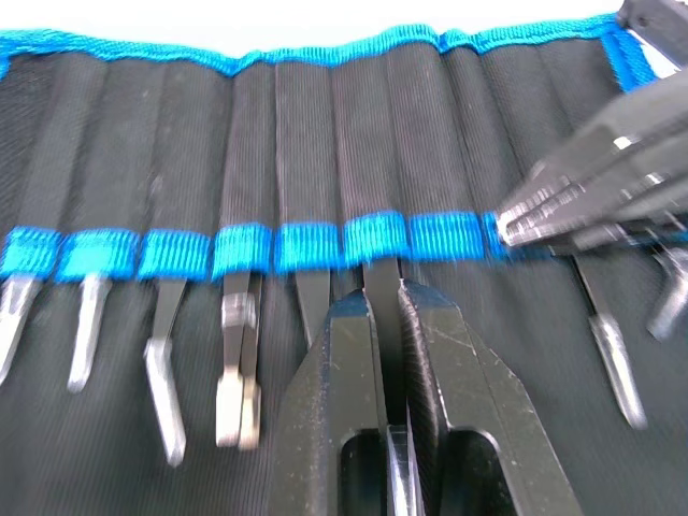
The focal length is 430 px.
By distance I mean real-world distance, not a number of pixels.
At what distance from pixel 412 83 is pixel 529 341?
8.6 cm

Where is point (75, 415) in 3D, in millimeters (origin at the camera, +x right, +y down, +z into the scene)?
(-61, 36, 95)

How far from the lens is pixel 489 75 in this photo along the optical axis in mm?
142

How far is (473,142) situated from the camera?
5.07 inches

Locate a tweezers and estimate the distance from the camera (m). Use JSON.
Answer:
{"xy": [383, 282], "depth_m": 0.096}

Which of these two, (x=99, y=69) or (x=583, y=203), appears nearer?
(x=583, y=203)

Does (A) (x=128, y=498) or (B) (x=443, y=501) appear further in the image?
(A) (x=128, y=498)

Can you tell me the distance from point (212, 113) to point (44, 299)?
2.91 inches

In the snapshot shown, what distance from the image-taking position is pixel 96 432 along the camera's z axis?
0.307 ft

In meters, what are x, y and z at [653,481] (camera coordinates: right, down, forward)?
(0.066, 0.048, 0.089)

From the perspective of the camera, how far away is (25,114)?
0.132 metres

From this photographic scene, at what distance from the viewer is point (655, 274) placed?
107 millimetres

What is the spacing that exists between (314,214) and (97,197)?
63mm

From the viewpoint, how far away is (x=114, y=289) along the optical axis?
4.30 inches

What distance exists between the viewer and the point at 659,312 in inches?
4.09

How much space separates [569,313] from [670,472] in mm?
38

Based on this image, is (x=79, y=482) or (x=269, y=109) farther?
(x=269, y=109)

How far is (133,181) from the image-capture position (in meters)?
0.124
